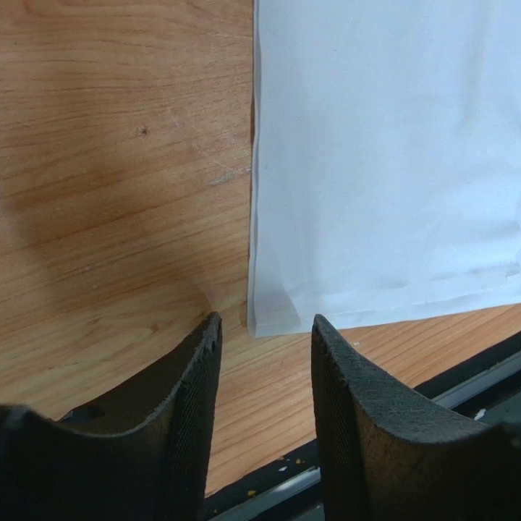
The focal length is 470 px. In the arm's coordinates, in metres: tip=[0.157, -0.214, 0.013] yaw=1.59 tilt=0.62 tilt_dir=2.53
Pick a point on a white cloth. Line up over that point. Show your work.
White cloth: pixel (475, 124)
Going straight down, the gripper lands at: (255, 311)
Offset right in the image ≈ 0.081 m
Offset up in the image ≈ 0.058 m
Image right, in the arm's axes = (cos(yaw), sin(yaw)) = (cos(1.59), sin(1.59)) = (-0.019, 1.000)
Image up, in the arm's axes = (-sin(yaw), cos(yaw)) = (-1.000, -0.019)
Move = offset right · image right + offset up · image up = 0.081 · (-0.019, 1.000) + 0.058 · (-1.000, -0.019) = (-0.060, 0.080) m
Goal = tip + move = (0.157, -0.214) + (-0.060, 0.080) = (0.097, -0.134) m
Distance to move = √((-0.060)² + 0.080²) = 0.100 m
Lined up before moving (within 0.02 m)? 0.100 ≥ 0.02, so no
